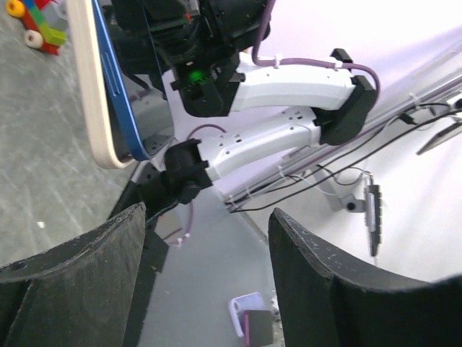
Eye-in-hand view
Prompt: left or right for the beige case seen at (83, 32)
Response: Left, as far as I can tell.

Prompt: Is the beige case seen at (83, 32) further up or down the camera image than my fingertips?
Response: In the camera image, the beige case seen at (83, 32) appears further up.

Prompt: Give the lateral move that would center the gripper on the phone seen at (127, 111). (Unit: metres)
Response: From here, 0.04m to the left.

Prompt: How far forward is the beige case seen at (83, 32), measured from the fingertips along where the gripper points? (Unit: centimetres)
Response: 5cm more.

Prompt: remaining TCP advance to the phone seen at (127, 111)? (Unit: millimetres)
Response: 39mm from the fingertips.

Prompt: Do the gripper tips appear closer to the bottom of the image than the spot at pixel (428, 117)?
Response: Yes.

